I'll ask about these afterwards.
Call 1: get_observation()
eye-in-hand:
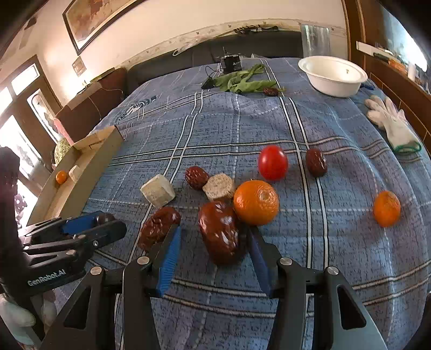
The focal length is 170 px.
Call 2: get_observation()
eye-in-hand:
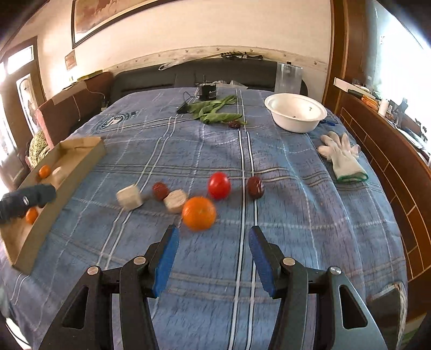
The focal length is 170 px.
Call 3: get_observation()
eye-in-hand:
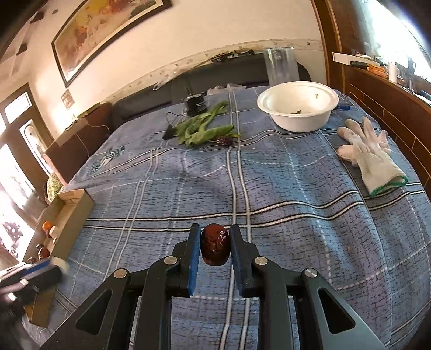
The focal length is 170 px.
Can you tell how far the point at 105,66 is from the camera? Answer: 119.7 centimeters.
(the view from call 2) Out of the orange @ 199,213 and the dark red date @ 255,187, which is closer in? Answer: The orange.
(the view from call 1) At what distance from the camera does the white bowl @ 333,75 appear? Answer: 23.0 centimeters.
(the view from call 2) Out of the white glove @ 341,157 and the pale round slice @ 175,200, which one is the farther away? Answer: The white glove.
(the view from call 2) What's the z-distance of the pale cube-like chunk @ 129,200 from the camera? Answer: 17.8 centimeters.
